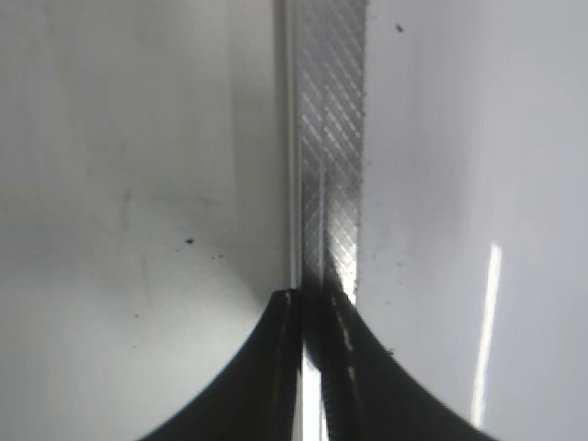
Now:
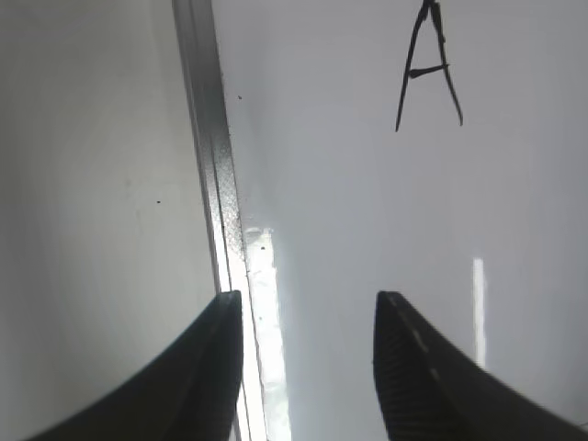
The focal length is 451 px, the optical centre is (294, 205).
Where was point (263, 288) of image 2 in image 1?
hidden
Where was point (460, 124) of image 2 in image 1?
out of view
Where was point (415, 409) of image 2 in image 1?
on the gripper
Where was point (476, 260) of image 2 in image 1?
out of view
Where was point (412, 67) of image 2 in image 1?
out of view
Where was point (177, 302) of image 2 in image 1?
hidden
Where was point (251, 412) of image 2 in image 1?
out of view
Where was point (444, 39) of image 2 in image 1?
out of view
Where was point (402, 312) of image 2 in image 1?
on the gripper
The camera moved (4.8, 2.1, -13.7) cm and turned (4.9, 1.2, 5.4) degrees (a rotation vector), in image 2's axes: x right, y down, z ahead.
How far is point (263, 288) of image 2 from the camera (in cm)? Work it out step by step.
Match in image 1: hidden, so can't triangulate
Depth by eye ≈ 27.6 cm
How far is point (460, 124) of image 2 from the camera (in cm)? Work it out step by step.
Match in image 1: out of view, so can't triangulate
Depth by eye ≈ 29.0 cm
